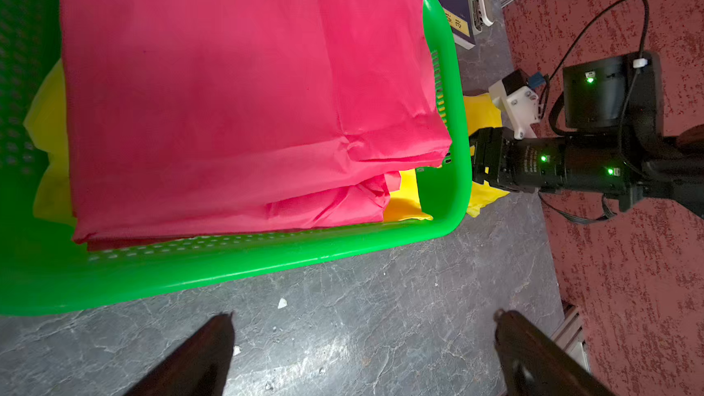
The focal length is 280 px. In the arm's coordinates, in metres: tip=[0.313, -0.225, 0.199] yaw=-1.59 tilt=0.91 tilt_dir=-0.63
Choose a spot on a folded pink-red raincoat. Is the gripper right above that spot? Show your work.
Folded pink-red raincoat: pixel (230, 75)
Where the gripper would land: (239, 274)
Offset right in the picture: about -0.040 m
Offset up in the picture: about 0.113 m
Picture right, in the arm's axes = (cos(yaw), sin(yaw)) = (cos(-1.59), sin(-1.59)) = (-0.019, -1.000)
Picture up, in the arm's axes = (-sin(yaw), cos(yaw)) = (1.000, -0.019)
Move = offset right * picture right + offset up * picture up = -0.040 * (-0.019, -1.000) + 0.113 * (1.000, -0.019) = (0.114, 0.038) m
Target = tip + move = (0.313, -0.225) + (0.114, 0.038) = (0.427, -0.187) m
Length of the move = sqrt(0.114^2 + 0.038^2) = 0.120 m
Lined up (within 0.02 m)? 0.120 >= 0.02, so no
